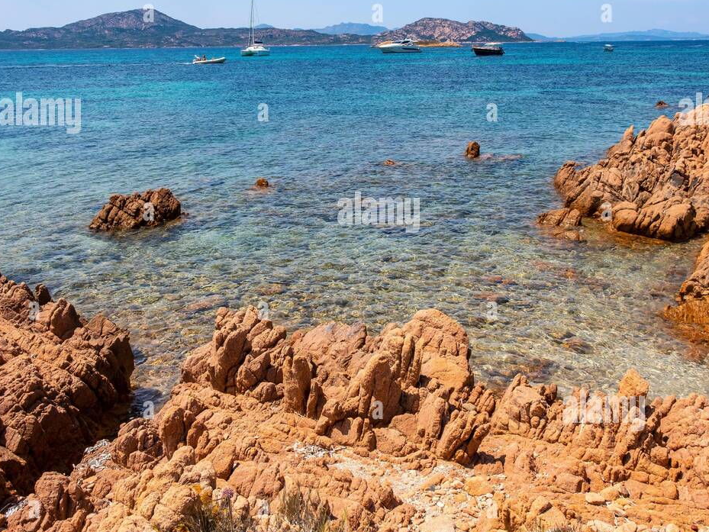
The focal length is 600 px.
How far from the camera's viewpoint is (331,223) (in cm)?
2575

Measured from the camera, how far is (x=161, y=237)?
2449 cm

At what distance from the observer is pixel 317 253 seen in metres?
22.2

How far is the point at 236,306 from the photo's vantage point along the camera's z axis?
59.5 feet

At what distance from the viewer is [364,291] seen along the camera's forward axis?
18864 millimetres

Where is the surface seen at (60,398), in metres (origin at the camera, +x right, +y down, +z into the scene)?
(-5.64, 2.53, 11.83)

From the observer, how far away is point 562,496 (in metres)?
8.98

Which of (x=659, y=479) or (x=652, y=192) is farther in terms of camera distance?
(x=652, y=192)

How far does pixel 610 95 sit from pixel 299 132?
41.6 metres

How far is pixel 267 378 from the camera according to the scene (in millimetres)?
12511

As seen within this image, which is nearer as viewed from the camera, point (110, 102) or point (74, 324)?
point (74, 324)

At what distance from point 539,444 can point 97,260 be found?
17287 millimetres

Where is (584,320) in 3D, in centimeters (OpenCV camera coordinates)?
(650, 152, 1665)

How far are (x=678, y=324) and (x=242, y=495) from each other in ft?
42.9

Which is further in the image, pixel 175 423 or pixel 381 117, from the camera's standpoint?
pixel 381 117

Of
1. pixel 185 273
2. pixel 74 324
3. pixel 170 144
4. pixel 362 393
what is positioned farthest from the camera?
pixel 170 144

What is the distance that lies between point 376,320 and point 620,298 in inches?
297

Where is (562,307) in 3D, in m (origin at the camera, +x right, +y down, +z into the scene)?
(6.15, 1.21, 17.43)

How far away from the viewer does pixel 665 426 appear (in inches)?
431

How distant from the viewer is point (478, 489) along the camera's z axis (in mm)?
9171

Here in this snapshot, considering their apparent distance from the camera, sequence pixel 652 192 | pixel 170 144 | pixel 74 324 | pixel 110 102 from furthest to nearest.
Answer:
pixel 110 102 → pixel 170 144 → pixel 652 192 → pixel 74 324

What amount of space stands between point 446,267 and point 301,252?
17.9 ft

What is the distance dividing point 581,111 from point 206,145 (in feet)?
115
